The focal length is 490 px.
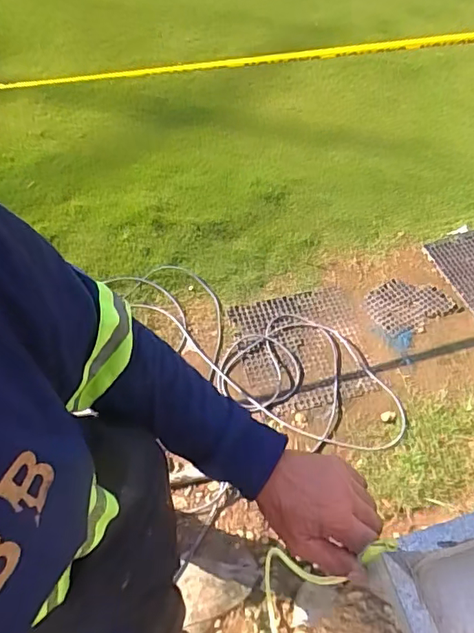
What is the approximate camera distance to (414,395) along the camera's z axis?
5.606 feet

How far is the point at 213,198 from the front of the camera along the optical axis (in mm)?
2273

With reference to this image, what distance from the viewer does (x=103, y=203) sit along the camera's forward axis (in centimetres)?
223.5

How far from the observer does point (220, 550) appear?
1367 mm

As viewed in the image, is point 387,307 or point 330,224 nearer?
point 387,307

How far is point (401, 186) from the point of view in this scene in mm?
2304

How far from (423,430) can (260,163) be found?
5.019 feet

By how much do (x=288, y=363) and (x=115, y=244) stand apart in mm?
903

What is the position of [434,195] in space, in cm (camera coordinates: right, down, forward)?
(94.6, -57.8, 227.5)

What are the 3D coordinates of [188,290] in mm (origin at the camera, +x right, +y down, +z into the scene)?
(-195, -109, 1984)

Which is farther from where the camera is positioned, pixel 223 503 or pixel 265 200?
pixel 265 200

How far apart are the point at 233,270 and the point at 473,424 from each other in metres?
1.05

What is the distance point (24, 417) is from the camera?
0.28 meters

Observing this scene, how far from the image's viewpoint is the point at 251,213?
2.25 m

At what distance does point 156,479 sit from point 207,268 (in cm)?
164.9

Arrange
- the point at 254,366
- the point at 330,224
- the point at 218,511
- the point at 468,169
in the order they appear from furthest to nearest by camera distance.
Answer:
the point at 468,169 → the point at 330,224 → the point at 254,366 → the point at 218,511

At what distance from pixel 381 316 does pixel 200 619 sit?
3.845 feet

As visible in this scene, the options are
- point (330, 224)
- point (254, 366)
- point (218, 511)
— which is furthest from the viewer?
point (330, 224)

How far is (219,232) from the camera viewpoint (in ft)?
7.07

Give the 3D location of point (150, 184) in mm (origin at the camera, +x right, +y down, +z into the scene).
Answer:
(-420, -642, 2355)

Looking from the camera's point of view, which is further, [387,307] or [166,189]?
[166,189]

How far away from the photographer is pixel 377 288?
6.429 ft

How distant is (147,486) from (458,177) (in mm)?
2475
